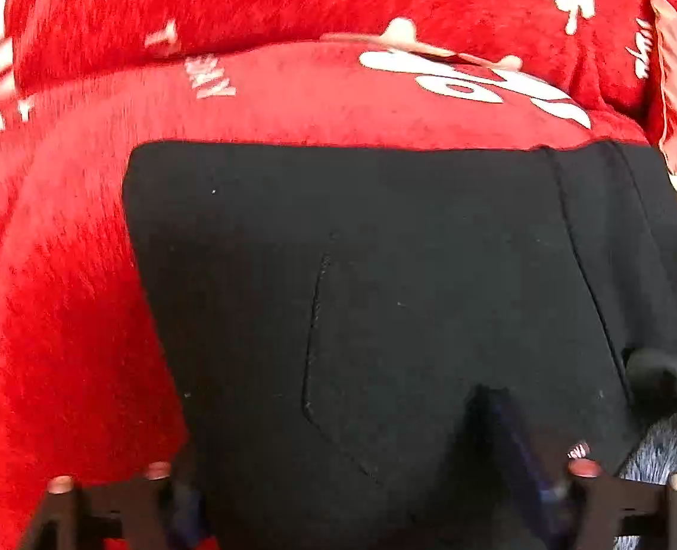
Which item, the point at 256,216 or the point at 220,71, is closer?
the point at 256,216

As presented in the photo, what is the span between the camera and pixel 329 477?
0.084m

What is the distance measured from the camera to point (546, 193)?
0.487 ft

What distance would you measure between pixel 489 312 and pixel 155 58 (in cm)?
39.8

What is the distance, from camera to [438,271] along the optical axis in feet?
0.385

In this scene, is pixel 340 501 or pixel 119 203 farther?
pixel 119 203

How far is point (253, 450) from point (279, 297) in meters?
0.043

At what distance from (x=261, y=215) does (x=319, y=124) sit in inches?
6.80

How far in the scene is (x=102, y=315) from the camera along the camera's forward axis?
14.9cm

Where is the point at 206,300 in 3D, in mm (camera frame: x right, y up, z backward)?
(-38, -7, -100)

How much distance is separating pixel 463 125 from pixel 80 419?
347 millimetres

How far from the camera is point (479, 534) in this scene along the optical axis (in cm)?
8.1

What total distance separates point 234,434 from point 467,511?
2.72 inches

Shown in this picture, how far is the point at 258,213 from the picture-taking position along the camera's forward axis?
112mm

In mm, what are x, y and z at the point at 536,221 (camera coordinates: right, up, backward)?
(84, 24, -139)

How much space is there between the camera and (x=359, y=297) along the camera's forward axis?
10.8 cm

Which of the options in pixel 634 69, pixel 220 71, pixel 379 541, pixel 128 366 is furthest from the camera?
pixel 634 69

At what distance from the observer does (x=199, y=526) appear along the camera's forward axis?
0.064 m

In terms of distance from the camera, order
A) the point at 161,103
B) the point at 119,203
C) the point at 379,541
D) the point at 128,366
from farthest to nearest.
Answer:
1. the point at 161,103
2. the point at 119,203
3. the point at 128,366
4. the point at 379,541

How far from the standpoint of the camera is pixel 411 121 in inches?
11.08

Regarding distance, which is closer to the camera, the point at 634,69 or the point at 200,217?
the point at 200,217

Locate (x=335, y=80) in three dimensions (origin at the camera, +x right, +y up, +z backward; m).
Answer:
(-0.006, 0.184, -0.314)

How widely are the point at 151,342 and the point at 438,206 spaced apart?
132mm
